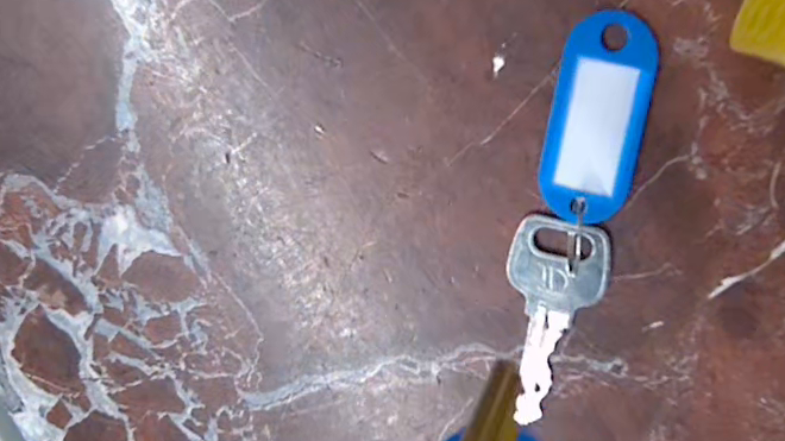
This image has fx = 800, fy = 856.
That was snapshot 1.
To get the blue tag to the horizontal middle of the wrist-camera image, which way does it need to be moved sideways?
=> Left.
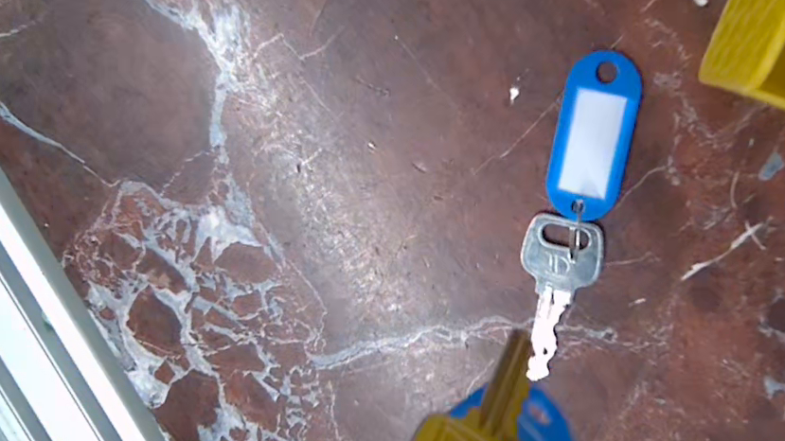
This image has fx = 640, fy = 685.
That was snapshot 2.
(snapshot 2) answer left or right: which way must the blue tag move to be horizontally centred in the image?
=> Left.
